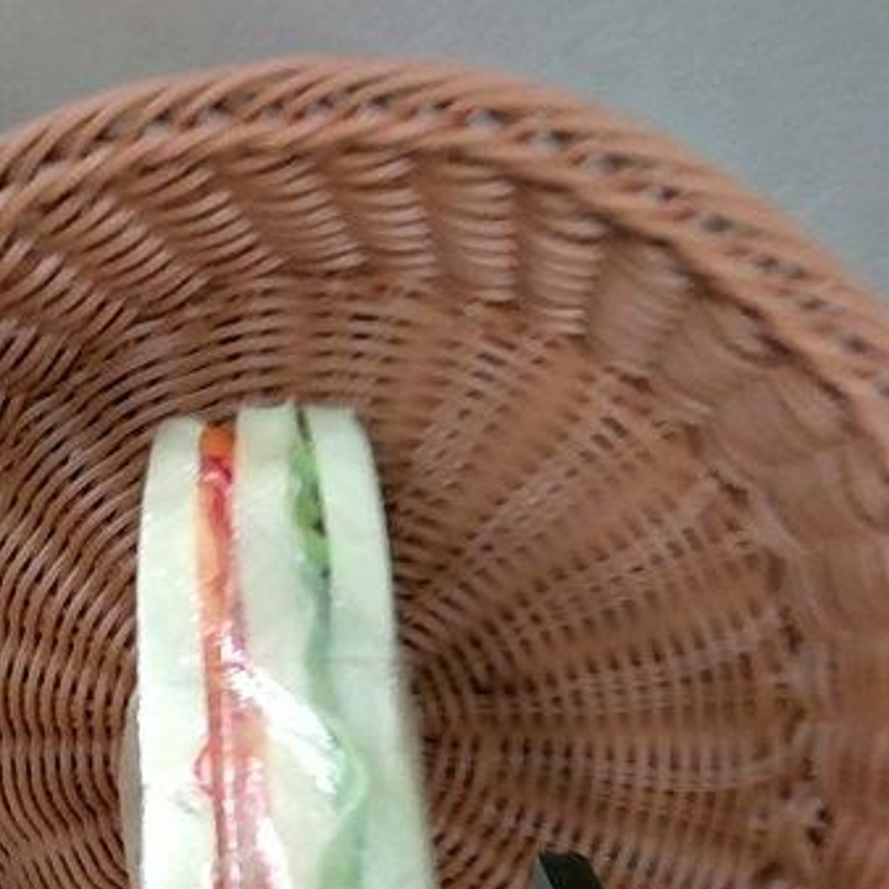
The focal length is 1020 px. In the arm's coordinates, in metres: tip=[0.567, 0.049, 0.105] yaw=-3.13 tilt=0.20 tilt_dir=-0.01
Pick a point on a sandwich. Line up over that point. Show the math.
Sandwich: at (282, 774)
Going straight down, the gripper lands at: (242, 797)
Error right in the image ~ 0.006 m
Error up in the image ~ 0.002 m
Image right, in the arm's axes = (cos(yaw), sin(yaw)) = (cos(-3.13), sin(-3.13)) = (-1.000, -0.012)
Image up, in the arm's axes = (-sin(yaw), cos(yaw)) = (0.012, -1.000)
Move = error right * image right + error up * image up = 0.006 * (-1.000, -0.012) + 0.002 * (0.012, -1.000) = (-0.006, -0.002) m
New position = tip + move = (0.567, 0.049) + (-0.006, -0.002) = (0.561, 0.047) m
Length of the move = sqrt((-0.006)**2 + (-0.002)**2) = 0.006 m
Lined up before the move (within 0.02 m)? 0.006 < 0.02, so yes
